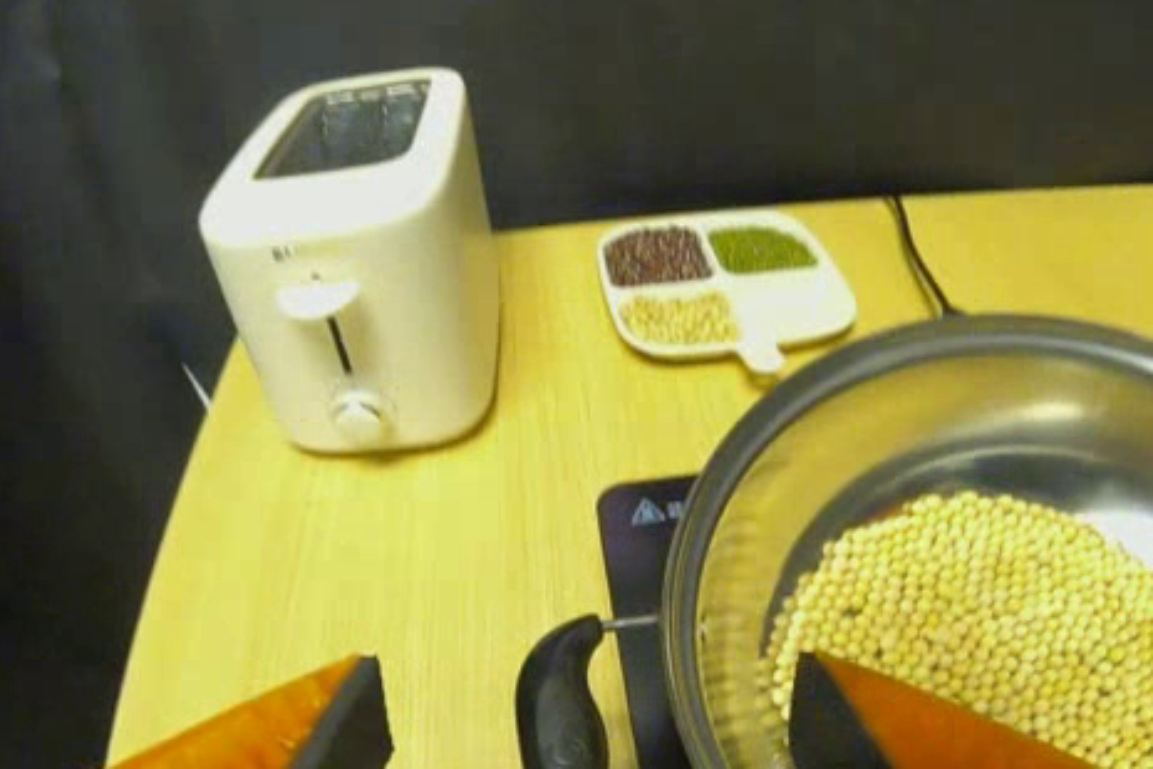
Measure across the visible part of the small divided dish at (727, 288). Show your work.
Real span ≈ 16.1 cm
Edges: (606, 293), (851, 293)
Span in pixels = 851 - 606 = 245 px
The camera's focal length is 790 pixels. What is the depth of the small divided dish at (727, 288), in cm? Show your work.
Distance = focal length · real span / span in pixels = 790 · 16.1 / 245 = 51.9 cm
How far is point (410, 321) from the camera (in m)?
0.35
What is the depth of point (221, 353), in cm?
60.3
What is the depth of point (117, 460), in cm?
54.6
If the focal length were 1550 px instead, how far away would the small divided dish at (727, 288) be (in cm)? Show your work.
Distance = focal length · real span / span in pixels = 1550 · 16.1 / 245 = 101.9 cm
